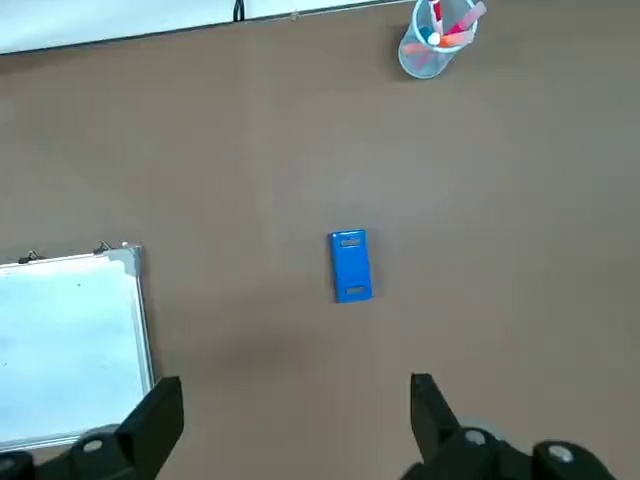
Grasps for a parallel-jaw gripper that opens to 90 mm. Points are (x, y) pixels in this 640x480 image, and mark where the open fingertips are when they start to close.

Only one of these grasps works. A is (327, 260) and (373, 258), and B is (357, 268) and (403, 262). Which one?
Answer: A

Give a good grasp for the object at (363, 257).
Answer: [[327, 267], [373, 262]]

